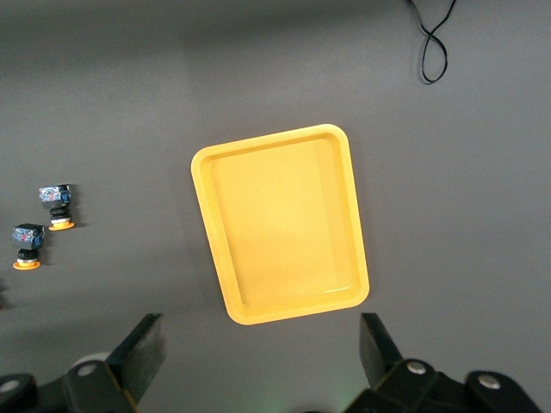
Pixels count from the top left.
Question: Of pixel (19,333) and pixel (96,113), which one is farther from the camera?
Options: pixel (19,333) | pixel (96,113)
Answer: pixel (19,333)

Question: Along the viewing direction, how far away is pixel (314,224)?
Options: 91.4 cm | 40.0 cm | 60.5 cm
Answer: 60.5 cm

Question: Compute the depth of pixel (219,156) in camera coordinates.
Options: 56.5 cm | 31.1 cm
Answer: 56.5 cm

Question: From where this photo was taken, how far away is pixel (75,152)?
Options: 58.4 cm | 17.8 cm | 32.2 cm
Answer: 58.4 cm

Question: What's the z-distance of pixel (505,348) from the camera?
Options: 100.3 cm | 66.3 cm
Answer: 66.3 cm

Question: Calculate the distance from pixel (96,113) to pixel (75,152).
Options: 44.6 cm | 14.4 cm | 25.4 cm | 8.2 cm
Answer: 8.2 cm

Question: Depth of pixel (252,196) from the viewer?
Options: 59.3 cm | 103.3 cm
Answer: 59.3 cm

